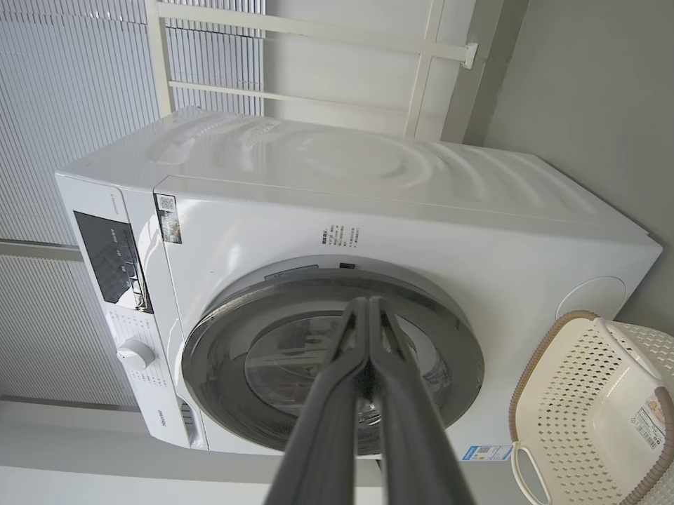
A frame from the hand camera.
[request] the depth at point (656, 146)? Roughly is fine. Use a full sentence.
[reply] The distance from the camera to point (656, 146) comes out to 52 centimetres.
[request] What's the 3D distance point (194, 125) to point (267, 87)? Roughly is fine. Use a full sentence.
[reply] The 3D distance between point (194, 125) and point (267, 87) comes to 75 centimetres.
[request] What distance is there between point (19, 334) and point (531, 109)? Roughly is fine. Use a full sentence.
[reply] A string stretched from point (19, 334) to point (531, 109) would measure 266 centimetres.
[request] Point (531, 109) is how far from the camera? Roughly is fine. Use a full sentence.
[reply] The depth of point (531, 109) is 90 centimetres.
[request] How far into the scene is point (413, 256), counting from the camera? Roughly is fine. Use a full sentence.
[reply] Along the camera's viewing axis, point (413, 256) is 47 centimetres out.
